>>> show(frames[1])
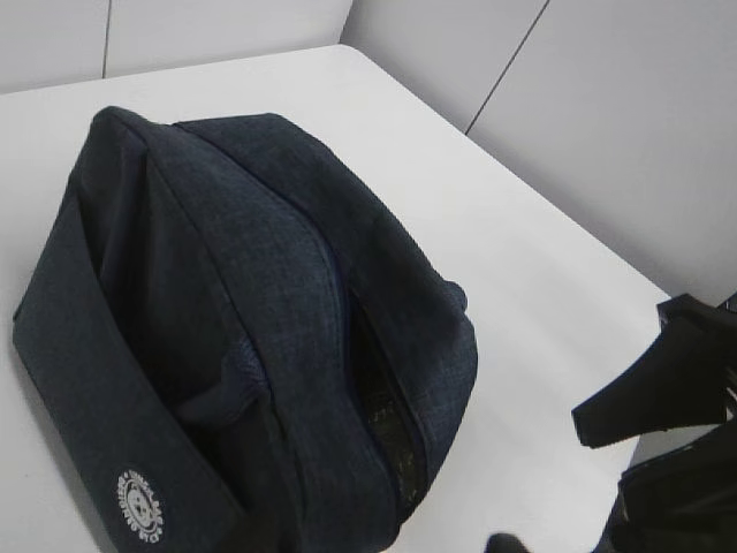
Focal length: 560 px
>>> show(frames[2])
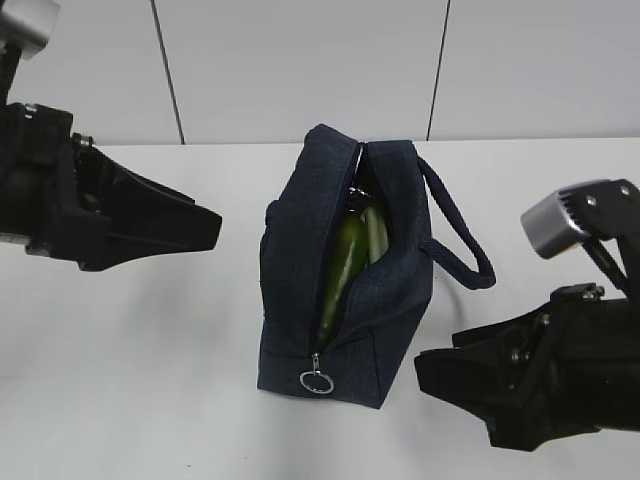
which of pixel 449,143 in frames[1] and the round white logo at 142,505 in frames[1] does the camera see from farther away pixel 449,143 in frames[1]
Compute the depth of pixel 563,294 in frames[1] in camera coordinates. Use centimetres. 64.0 centimeters
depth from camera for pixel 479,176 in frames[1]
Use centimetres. 74.7 centimeters
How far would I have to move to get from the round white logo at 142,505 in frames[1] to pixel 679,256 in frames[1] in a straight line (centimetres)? 69.1 centimeters
